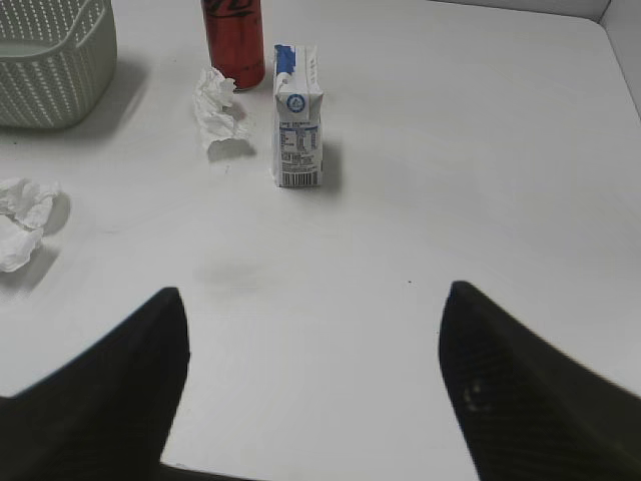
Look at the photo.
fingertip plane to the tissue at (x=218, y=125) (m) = 0.36
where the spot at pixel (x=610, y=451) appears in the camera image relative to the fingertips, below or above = below
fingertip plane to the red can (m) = 0.41
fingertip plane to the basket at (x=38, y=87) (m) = 0.34
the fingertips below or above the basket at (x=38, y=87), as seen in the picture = below
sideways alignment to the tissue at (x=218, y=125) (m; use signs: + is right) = -0.09
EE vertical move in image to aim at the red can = up
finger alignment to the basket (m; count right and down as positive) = -0.23, 0.00
